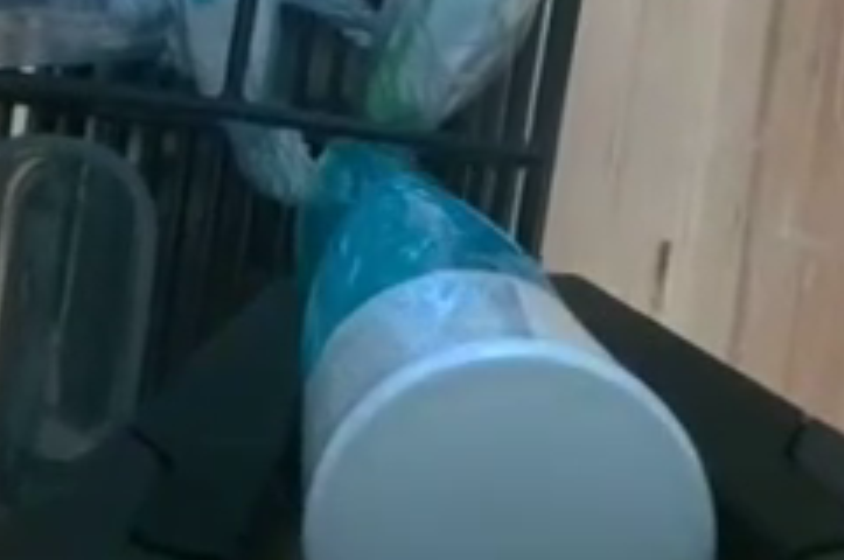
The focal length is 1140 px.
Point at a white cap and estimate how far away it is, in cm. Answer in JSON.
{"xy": [509, 509], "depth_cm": 6.5}
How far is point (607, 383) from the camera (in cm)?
6.5
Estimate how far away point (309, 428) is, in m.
0.073
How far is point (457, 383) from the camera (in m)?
0.064
